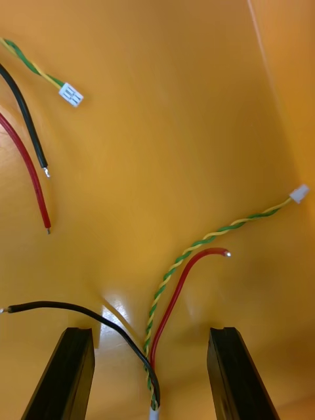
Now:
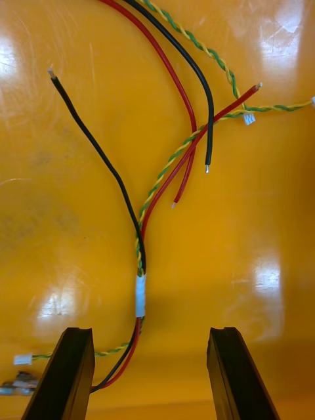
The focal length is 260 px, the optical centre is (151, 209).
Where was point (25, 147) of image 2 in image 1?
out of view
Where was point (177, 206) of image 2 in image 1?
[55, 230]
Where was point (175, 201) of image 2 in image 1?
[47, 225]
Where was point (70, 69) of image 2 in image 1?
out of view
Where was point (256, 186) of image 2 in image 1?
[142, 166]
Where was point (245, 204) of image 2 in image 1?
[140, 195]
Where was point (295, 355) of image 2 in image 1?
[303, 347]
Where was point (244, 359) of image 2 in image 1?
on the gripper
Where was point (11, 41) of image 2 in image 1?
out of view
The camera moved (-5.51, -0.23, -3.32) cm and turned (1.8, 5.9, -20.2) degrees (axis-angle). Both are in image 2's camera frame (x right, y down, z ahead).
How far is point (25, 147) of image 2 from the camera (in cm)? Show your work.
Same point in image 1: out of view, so can't triangulate
Estimated depth ≈ 10.8 cm
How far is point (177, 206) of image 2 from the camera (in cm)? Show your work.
Same point in image 1: (55, 230)
Lens distortion: small
Without the rotation = (55, 230) rotated by (-1.8, -5.9, 20.2) degrees = (21, 198)
Parallax in x = 21 - 177 = -156 px
Pixels from centre = 21 - 151 = -130 px
Depth = (focal length · move right - pixels from centre · move ahead) / parallax = (260 · (-5.51) - (-130) · (-3.32)) / (-156) = (-1432.6 - 431.6) / (-156) = -1864.2 / (-156) = 12.0 cm
